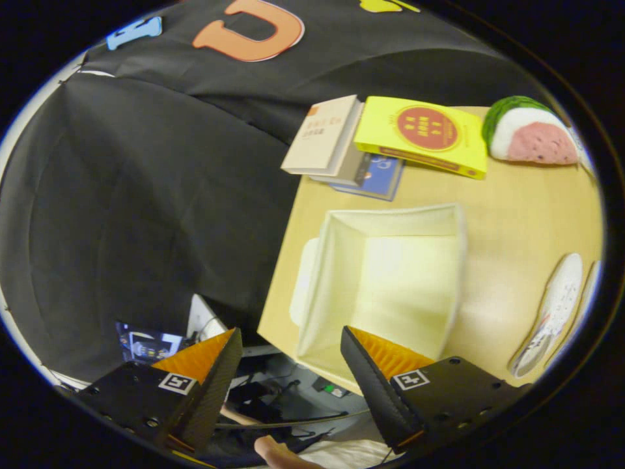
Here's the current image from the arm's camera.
Roughly how far is the surface at 329,168 from the surface at 312,346 in the actual scene, in m? Round it.

The segment joining the surface at 329,168 and the surface at 312,346 has a length of 0.38 metres.

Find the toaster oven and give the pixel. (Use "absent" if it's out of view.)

absent

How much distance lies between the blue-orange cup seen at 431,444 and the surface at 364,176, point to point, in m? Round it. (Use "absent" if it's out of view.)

absent

Find the soft cream fabric storage box and give the pixel. (Use "absent" if it's out of view.)

386,286

